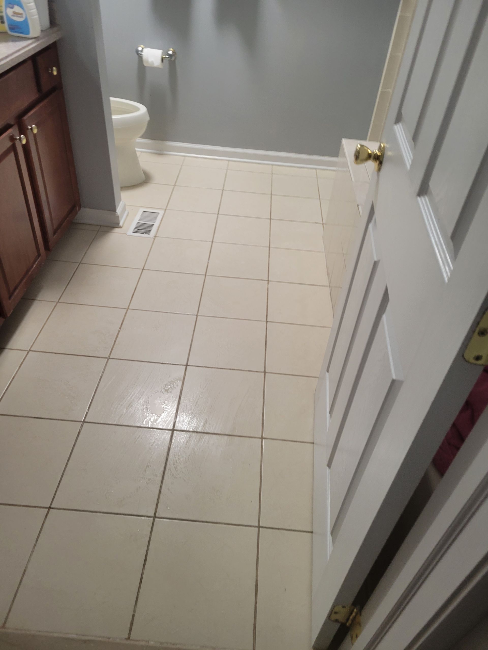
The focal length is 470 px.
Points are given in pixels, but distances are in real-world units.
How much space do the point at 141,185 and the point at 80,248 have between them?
0.79 metres

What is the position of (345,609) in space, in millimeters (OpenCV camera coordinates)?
(208, 584, 968)

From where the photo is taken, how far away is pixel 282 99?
310 cm

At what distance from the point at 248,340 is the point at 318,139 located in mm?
1945

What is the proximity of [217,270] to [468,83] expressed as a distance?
1.73 metres

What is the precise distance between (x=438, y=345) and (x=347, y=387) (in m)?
0.57

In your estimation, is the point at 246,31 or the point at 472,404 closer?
the point at 472,404

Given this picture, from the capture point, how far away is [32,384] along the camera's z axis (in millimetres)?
1652

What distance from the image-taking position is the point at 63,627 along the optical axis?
3.64 feet

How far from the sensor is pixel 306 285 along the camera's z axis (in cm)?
226

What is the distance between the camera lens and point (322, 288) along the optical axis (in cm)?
225

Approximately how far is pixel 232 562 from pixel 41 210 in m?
1.53

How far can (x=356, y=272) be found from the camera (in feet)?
4.00

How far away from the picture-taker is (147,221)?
260cm

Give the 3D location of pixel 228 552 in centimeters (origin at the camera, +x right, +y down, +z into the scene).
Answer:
(-4, 61, 127)

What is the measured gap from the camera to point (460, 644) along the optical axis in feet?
2.14

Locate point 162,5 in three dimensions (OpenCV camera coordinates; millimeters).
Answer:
(-482, -1900, 2805)

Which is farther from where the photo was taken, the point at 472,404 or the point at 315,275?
the point at 315,275

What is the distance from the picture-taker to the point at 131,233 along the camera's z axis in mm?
2492

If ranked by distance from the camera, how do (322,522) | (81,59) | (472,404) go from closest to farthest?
1. (472,404)
2. (322,522)
3. (81,59)

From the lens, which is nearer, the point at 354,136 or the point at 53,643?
the point at 53,643

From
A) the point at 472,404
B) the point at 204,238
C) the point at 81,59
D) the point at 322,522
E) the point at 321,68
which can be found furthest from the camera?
the point at 321,68

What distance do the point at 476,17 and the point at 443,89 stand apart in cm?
10
